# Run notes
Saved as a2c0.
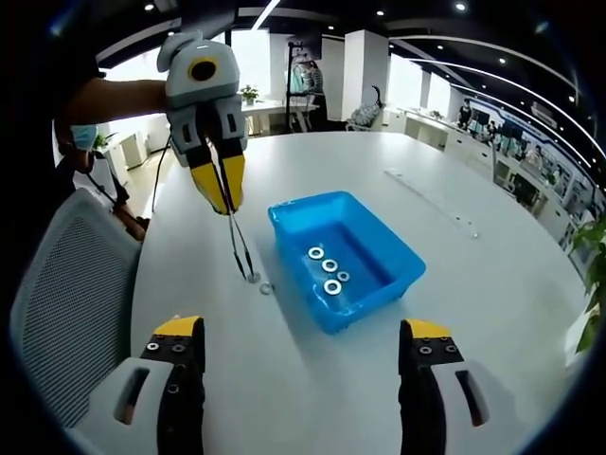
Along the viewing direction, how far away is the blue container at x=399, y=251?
around 21.0cm
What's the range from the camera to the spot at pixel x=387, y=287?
around 16.2cm
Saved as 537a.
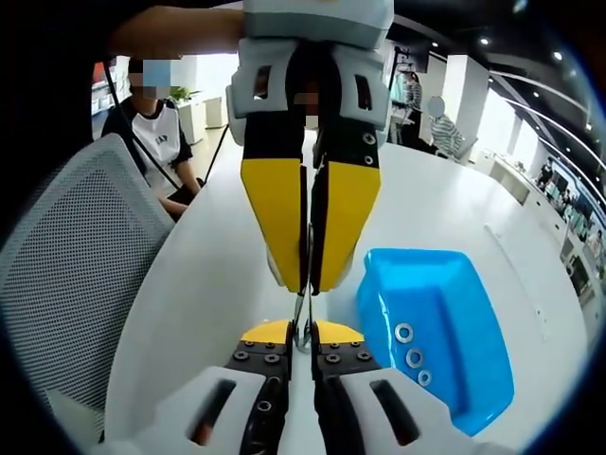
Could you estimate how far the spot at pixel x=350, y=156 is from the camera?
around 6.8cm
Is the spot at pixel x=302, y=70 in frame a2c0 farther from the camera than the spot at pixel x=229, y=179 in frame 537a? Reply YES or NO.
YES
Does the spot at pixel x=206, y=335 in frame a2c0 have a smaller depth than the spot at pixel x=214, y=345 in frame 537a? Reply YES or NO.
NO
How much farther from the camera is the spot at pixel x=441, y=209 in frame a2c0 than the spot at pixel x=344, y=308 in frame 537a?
19.2cm
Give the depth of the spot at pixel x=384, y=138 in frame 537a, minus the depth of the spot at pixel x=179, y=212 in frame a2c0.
-25.4cm
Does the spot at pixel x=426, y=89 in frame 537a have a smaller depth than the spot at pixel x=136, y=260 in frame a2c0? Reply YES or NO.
NO
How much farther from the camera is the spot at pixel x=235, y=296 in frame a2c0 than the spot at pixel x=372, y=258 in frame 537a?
6.3cm
